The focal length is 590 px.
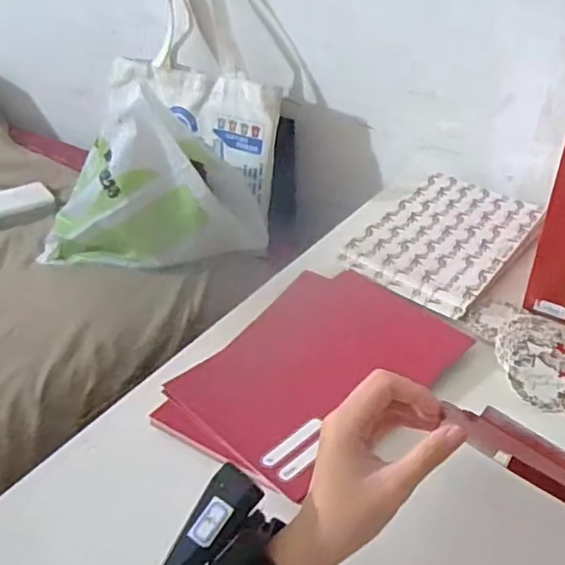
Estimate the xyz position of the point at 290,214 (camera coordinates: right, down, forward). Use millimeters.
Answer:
(24, -119, 1075)

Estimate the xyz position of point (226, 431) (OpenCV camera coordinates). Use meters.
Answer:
(-0.045, 0.134, 0.526)

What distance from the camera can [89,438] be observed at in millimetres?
533

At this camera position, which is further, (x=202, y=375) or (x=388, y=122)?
(x=388, y=122)

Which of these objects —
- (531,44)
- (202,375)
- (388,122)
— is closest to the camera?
(202,375)

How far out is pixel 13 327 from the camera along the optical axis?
32.62 inches

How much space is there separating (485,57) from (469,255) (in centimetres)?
29.7

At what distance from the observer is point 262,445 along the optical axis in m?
0.515

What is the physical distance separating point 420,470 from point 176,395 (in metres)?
0.287

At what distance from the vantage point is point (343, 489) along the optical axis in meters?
0.327

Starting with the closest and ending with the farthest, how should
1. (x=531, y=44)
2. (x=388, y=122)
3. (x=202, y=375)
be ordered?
(x=202, y=375)
(x=531, y=44)
(x=388, y=122)

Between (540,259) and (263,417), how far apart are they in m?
0.338

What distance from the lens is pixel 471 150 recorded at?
858 millimetres

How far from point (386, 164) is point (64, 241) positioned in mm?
515

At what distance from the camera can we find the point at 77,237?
0.939 meters

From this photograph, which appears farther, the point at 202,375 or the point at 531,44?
the point at 531,44

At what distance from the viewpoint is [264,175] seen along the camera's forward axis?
0.975m

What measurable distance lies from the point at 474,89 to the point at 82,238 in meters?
0.622

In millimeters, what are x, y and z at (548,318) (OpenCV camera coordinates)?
(300, 41, 622)

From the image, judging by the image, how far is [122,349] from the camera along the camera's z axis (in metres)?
0.802

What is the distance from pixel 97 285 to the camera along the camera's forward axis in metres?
0.935

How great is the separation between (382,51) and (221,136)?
11.35 inches
